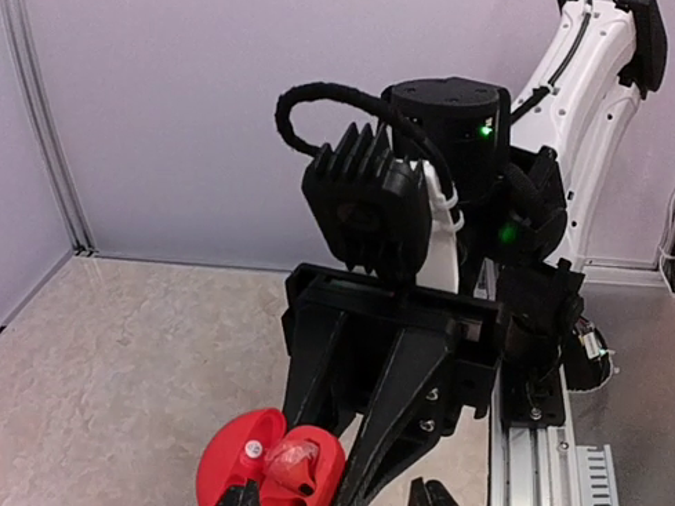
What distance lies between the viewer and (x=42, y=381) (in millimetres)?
546

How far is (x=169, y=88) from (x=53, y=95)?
0.240 metres

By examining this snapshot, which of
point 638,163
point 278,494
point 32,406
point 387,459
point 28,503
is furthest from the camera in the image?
point 638,163

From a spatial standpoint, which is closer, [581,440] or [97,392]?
[581,440]

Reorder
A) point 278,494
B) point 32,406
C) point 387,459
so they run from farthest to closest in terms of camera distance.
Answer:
point 32,406, point 387,459, point 278,494

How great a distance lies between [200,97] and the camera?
667 mm

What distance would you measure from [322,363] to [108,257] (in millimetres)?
747

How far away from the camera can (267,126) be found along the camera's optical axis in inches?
26.50

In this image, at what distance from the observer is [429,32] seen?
558mm

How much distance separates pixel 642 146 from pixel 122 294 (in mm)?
786

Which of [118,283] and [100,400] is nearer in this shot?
[100,400]

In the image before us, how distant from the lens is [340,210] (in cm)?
15.3

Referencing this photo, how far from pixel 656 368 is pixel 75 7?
0.954 m

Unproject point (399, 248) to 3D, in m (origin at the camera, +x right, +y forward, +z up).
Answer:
(0.021, 0.161, 0.001)

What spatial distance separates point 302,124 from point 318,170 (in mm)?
529

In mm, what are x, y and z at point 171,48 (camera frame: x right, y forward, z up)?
(-236, 632, 294)

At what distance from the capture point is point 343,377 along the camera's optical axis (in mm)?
197

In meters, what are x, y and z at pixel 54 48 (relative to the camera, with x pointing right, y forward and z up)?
(-0.460, 0.657, 0.337)

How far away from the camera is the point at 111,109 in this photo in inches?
27.69

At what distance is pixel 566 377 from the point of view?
19.98 inches

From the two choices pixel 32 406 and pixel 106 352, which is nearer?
pixel 32 406

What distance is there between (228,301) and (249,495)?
1.953 feet

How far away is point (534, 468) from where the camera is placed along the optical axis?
41.8 centimetres
